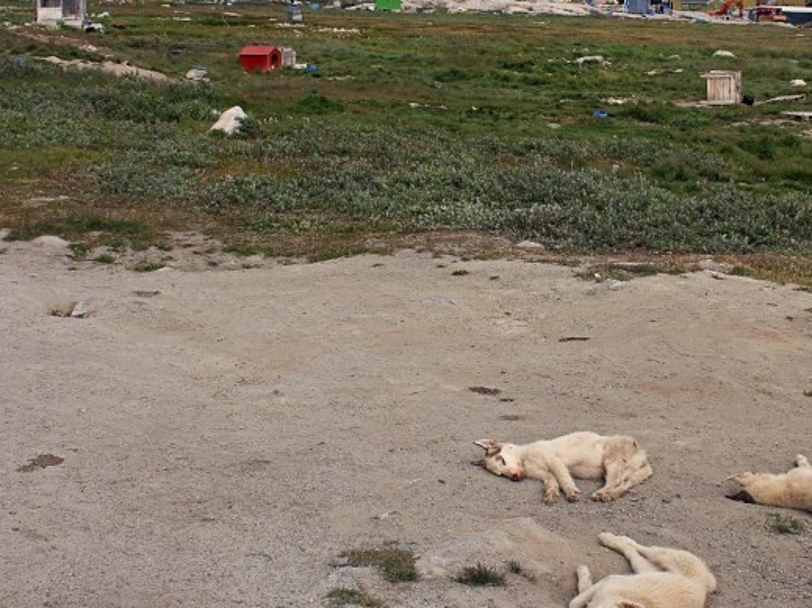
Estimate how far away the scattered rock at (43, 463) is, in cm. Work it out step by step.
Endpoints: (16, 469), (63, 457)
Real size ≈ 34.0 cm
Size in pixels = √((63 − 16)² + (469 − 457)²) = 49 px
Focal length ≈ 1180 px
Depth = focal length × real size ÷ size in pixels = 1180 × 34.0 ÷ 49 = 818.8 cm
